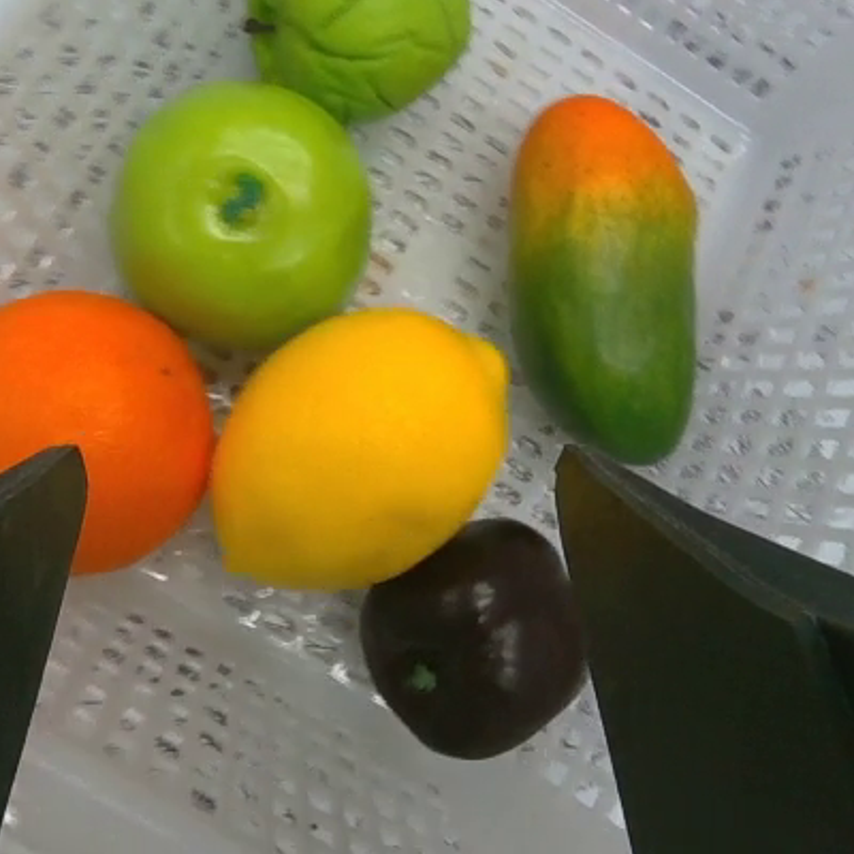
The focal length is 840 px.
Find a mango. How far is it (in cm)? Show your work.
Position in the image: (603, 276)
Endpoints: (509, 279), (694, 279)
Size in the image = 694 − 509 = 185 px
Physical size ≈ 5.5 cm
Distance = focal length × physical size / size in the image = 840 × 5.5 / 185 = 25.0 cm
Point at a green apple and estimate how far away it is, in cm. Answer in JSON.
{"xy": [240, 212], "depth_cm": 21.1}
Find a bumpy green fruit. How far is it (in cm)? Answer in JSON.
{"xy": [357, 9], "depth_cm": 24.6}
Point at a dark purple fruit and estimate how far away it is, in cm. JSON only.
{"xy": [475, 635], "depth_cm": 21.4}
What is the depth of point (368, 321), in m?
0.209
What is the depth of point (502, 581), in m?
0.219
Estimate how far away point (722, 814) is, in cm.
8.7
